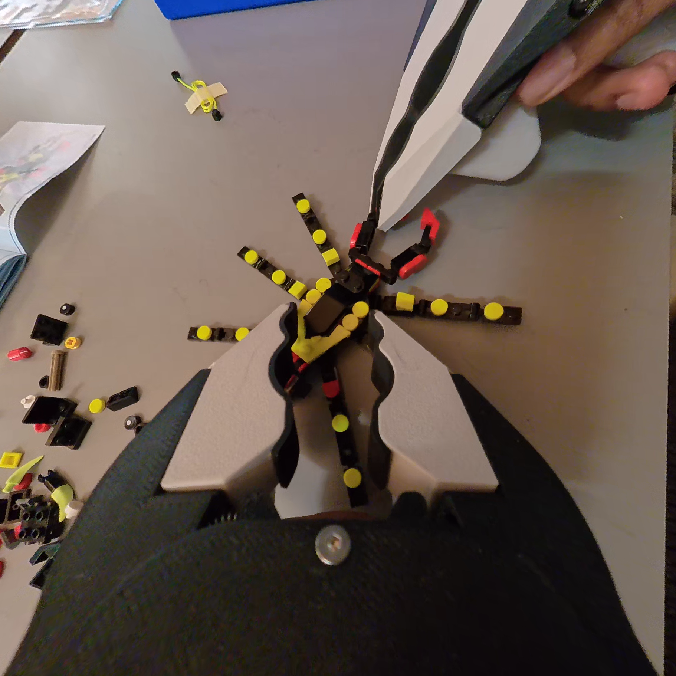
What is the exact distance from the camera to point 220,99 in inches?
9.43

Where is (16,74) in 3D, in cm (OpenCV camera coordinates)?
(-32.2, -26.4, 30.3)

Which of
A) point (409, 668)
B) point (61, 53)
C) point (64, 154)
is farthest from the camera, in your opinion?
point (61, 53)

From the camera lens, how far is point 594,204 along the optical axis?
16.2 cm

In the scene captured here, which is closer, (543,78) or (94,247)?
(543,78)

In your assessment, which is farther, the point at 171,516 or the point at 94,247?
the point at 94,247

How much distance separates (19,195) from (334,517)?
0.304 metres

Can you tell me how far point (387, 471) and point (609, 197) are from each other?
194 mm

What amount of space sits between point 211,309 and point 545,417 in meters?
0.186

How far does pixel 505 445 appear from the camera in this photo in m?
0.071

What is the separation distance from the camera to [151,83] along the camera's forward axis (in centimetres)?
26.1

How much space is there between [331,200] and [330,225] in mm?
19

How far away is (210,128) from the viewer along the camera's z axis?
23.1 centimetres

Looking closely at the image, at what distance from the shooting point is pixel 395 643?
4.0 centimetres

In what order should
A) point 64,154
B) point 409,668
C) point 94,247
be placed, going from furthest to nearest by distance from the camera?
point 64,154, point 94,247, point 409,668

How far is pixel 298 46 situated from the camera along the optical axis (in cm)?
24.3

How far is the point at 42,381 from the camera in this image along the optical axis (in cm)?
18.5

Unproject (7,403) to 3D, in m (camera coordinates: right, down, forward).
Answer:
(-0.206, 0.041, 0.186)

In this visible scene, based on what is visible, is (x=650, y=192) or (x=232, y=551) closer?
(x=232, y=551)

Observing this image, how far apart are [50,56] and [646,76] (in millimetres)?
482

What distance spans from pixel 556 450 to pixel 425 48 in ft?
0.613

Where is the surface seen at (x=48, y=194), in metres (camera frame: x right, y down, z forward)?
(-0.231, -0.114, 0.240)

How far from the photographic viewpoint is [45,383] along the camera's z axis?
0.185m
